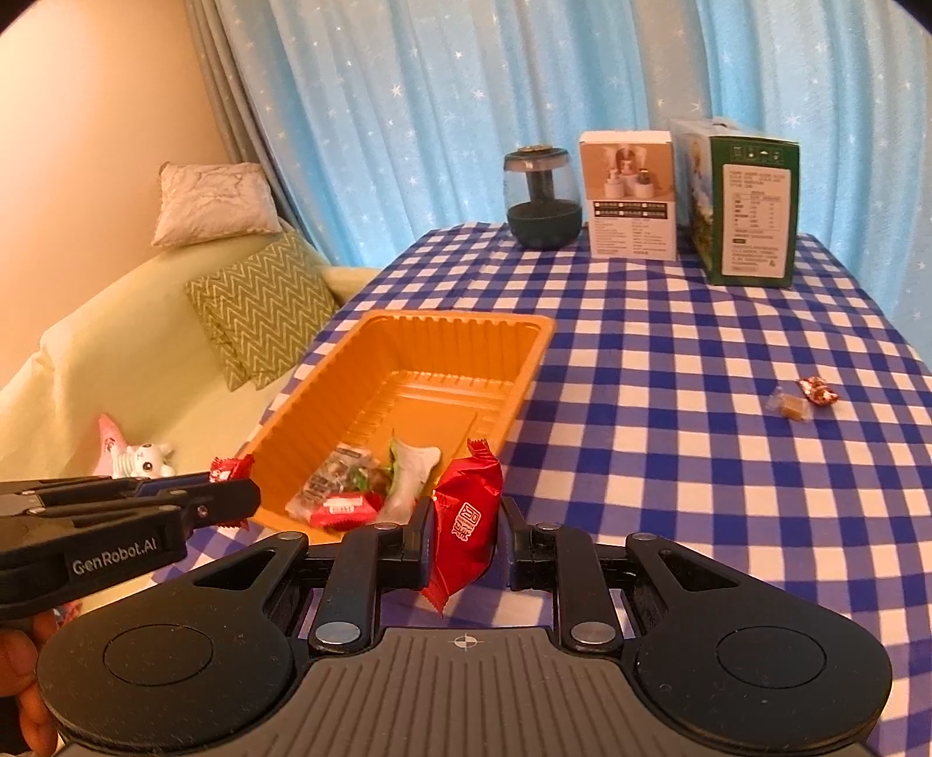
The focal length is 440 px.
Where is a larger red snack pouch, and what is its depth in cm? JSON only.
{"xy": [467, 492], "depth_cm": 13.5}
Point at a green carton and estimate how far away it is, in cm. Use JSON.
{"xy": [735, 177], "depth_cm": 39.7}
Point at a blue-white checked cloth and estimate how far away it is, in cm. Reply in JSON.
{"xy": [642, 427], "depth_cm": 35.8}
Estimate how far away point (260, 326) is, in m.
1.172
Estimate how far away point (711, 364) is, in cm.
39.3
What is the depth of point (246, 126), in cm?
116.5
